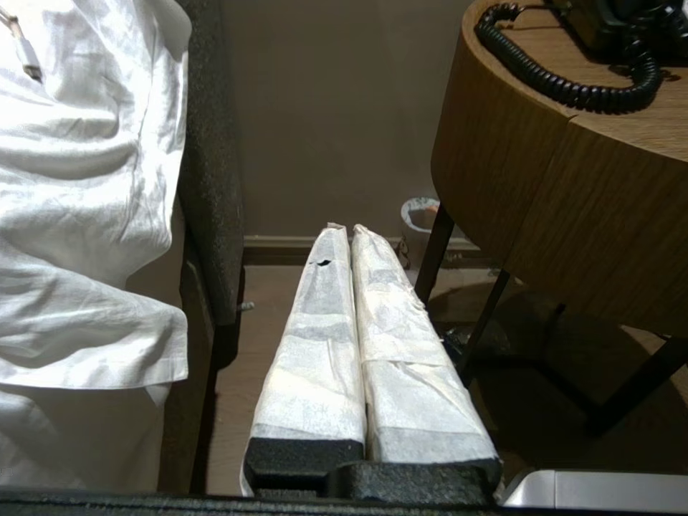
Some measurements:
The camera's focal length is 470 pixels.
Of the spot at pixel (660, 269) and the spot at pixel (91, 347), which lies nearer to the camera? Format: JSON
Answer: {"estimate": "spot at pixel (91, 347)"}
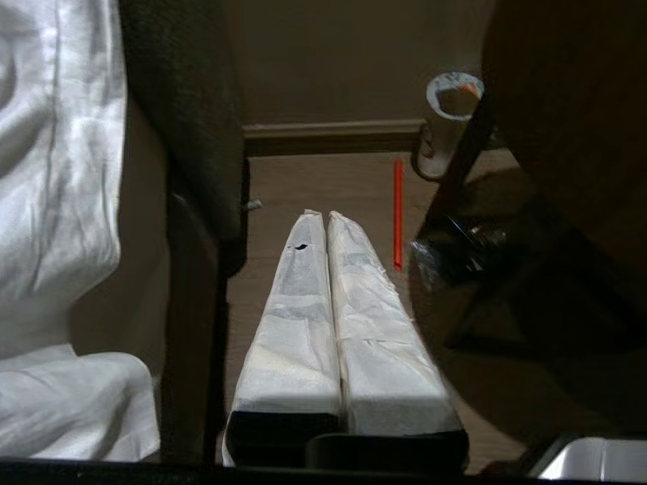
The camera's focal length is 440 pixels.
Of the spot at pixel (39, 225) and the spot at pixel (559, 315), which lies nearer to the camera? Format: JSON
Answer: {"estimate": "spot at pixel (39, 225)"}
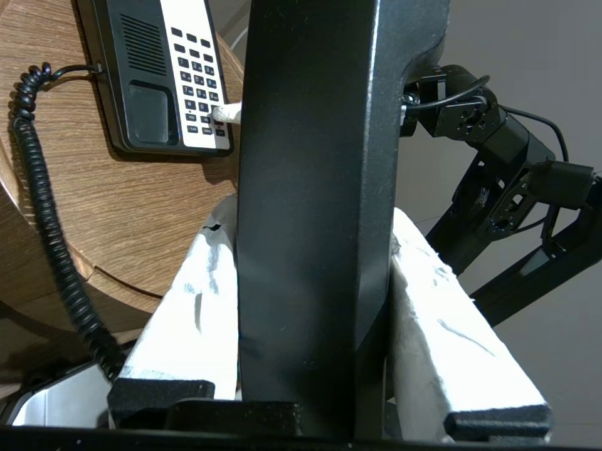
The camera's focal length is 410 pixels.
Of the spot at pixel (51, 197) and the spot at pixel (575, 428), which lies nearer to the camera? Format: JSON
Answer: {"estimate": "spot at pixel (51, 197)"}
